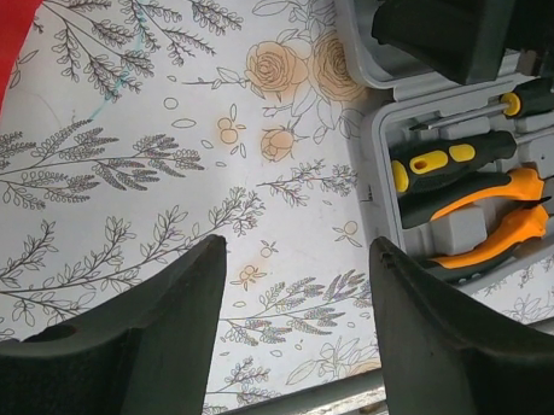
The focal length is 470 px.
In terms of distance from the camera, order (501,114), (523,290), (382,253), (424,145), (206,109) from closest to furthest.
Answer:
1. (382,253)
2. (206,109)
3. (424,145)
4. (501,114)
5. (523,290)

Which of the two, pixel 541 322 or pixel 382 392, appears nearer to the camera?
pixel 382 392

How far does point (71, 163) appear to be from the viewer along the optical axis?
213mm

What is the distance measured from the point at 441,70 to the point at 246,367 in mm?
179

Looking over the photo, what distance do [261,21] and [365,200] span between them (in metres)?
0.113

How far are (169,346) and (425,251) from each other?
0.710 feet

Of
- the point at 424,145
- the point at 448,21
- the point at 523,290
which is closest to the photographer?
the point at 448,21

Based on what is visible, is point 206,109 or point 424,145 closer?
point 206,109

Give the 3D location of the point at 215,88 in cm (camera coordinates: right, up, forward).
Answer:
(-3.0, 5.9, 23.1)

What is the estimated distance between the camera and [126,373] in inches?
2.79

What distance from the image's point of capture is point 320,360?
27.2cm

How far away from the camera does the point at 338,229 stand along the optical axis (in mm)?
265

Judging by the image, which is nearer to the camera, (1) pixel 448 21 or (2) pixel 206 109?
(1) pixel 448 21

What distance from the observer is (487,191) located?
268 millimetres

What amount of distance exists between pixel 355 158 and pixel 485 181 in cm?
7.9

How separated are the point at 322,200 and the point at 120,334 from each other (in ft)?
0.625

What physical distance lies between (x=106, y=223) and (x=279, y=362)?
0.119 m

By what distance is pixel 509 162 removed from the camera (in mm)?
282

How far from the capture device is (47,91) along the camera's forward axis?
0.206 meters

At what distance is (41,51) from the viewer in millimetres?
203

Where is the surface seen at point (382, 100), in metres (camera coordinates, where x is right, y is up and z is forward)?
(0.060, 0.061, 0.262)

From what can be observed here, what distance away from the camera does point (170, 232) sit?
0.233m

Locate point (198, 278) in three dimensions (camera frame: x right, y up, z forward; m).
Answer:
(-0.019, -0.017, 0.115)
